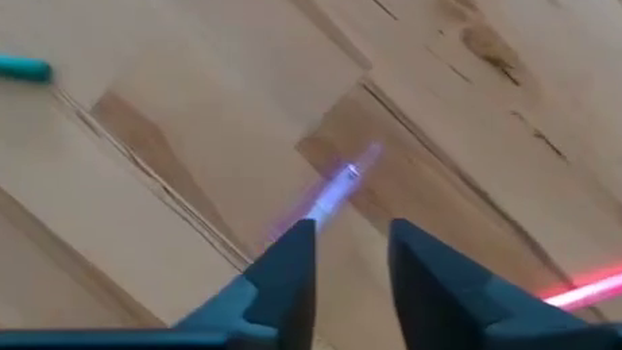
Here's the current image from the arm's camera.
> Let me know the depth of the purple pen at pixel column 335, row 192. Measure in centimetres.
17 cm
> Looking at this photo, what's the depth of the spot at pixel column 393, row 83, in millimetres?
167 mm
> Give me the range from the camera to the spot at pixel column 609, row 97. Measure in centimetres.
17 cm
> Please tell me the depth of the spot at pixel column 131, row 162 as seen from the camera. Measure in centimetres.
17 cm
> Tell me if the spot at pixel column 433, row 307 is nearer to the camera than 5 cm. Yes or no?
no
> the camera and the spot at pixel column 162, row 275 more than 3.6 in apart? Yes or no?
yes
